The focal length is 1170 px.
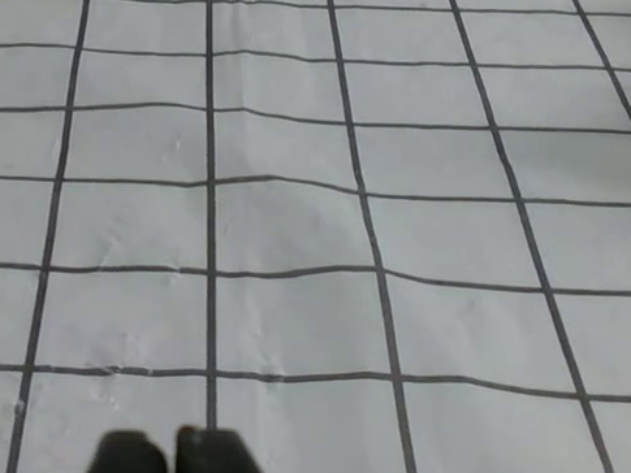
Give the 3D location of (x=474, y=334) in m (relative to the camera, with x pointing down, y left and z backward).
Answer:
(0.026, -0.041, -0.321)

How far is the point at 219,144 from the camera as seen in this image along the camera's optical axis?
1.228 ft

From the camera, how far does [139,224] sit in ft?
1.119

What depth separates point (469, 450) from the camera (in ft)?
0.954

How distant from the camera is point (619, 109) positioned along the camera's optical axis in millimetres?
411

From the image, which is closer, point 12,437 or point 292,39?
point 12,437

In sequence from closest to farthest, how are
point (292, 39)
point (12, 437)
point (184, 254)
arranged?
point (12, 437), point (184, 254), point (292, 39)

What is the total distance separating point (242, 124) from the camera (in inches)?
15.13

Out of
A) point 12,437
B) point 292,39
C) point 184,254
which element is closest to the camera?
point 12,437

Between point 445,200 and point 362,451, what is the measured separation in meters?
0.104

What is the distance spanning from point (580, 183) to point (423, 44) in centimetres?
8.8

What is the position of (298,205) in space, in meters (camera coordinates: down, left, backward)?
(-0.009, 0.005, -0.354)

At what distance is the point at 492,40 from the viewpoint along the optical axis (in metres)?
0.441

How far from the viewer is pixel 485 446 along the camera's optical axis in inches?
11.53

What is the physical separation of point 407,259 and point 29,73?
0.149m

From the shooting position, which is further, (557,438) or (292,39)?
(292,39)

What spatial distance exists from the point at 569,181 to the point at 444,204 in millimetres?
42

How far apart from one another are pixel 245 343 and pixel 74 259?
5.6cm

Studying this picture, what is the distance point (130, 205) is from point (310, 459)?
0.104m

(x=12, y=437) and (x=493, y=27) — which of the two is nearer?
(x=12, y=437)

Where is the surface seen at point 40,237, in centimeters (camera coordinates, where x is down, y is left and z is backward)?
(0.0, 7.9, -33.2)

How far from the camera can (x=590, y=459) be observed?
0.962 feet

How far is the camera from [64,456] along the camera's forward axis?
0.274 meters
